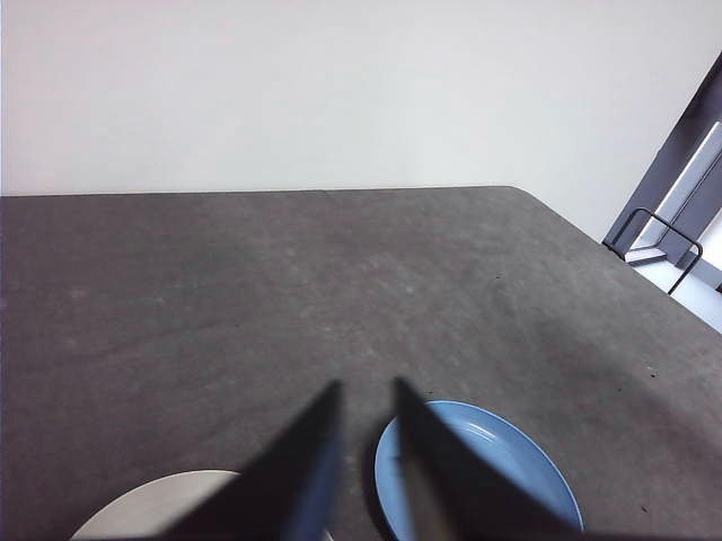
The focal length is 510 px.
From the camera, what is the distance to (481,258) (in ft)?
2.929

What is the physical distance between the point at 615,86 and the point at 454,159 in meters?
0.471

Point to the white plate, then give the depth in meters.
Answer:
(170,508), 0.387 meters

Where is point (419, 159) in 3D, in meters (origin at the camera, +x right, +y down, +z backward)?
(0.097, -0.220, -1.007)

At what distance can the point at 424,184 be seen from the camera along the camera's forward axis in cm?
106.3

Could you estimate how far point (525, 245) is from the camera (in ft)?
3.241

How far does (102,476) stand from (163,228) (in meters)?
0.366

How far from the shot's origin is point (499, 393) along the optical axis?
0.624 m

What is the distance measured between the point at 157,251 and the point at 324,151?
34.6cm

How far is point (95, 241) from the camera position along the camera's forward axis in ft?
2.056

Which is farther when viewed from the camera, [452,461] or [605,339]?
[605,339]

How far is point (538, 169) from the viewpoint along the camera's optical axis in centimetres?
123.8

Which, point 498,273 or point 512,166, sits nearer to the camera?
point 498,273

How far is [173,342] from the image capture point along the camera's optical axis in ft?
1.752

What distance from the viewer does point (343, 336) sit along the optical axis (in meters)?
0.623

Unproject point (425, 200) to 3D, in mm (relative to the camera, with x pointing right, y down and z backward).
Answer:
(113, -143, -1024)

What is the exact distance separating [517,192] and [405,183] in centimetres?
33.7

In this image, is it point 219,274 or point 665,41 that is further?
point 665,41
